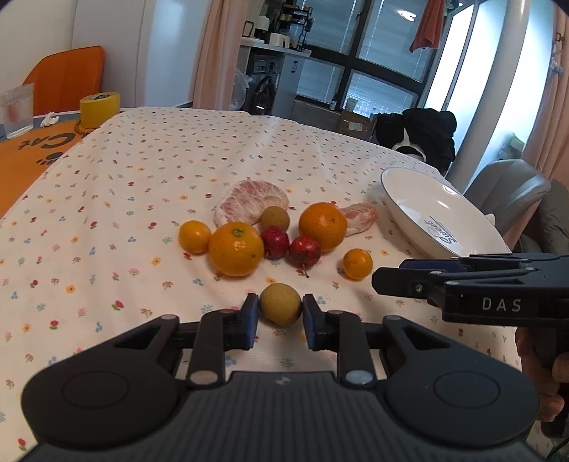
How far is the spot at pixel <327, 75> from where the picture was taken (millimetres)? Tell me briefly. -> The camera is 2402 mm from the spot at pixel <327, 75>.
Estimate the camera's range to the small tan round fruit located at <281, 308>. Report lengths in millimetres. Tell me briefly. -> It's roughly 144 mm from the lens.
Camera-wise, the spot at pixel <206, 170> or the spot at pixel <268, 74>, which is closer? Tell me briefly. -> Going with the spot at pixel <206, 170>.
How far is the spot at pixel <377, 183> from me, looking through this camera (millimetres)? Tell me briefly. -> The depth is 376 mm.
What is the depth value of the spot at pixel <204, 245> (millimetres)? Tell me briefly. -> It's about 189 mm away.
